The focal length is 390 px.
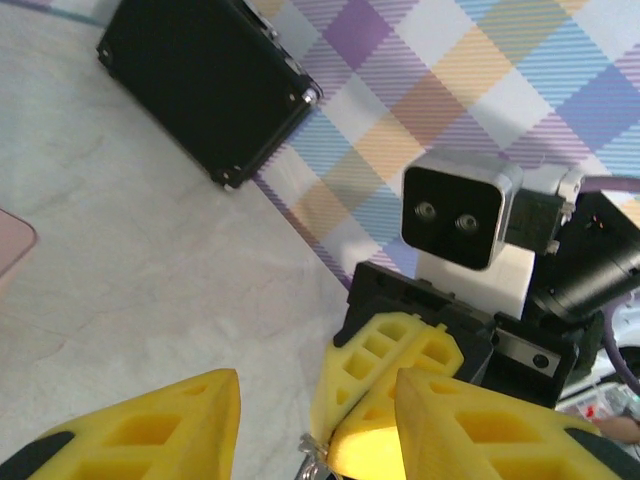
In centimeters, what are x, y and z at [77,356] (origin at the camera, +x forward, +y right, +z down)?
(32.2, -19.6, 9.6)

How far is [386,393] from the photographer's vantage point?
5.18 inches

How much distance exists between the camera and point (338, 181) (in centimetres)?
73.4

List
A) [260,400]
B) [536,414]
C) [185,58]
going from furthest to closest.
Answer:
[185,58], [260,400], [536,414]

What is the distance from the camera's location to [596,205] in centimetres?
20.6

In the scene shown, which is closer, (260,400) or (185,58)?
(260,400)

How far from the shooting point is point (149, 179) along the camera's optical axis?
523mm

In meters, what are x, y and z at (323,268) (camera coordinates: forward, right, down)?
(0.698, 0.016, 0.048)

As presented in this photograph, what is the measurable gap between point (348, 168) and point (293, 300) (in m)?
0.28

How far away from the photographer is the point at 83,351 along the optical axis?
32.8cm

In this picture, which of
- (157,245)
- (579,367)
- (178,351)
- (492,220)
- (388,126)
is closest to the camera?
(492,220)

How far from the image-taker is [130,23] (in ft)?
1.82

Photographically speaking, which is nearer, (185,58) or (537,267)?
(537,267)

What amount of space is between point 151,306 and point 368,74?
50.7 cm

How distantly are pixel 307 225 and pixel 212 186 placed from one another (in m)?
0.23

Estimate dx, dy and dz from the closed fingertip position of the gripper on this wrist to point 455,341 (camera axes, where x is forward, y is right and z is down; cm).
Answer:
(5.9, 5.4, 0.4)

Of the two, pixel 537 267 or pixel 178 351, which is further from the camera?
pixel 178 351

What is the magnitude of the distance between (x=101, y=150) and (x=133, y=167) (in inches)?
1.65

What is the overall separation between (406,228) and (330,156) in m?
0.57

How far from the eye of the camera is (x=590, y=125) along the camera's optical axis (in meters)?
0.57

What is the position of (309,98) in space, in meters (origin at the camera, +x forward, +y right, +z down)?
(0.528, -0.007, -0.192)

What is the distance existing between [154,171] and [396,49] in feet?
1.40

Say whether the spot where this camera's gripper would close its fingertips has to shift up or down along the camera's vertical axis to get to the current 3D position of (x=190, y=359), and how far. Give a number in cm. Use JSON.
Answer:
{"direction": "down", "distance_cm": 8.5}

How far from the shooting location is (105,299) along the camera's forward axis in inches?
14.67

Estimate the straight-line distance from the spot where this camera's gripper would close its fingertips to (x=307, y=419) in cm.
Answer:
39.9

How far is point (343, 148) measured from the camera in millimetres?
714

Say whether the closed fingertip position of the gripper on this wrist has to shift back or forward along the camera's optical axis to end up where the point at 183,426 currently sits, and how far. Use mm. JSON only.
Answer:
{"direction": "back", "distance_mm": 28}
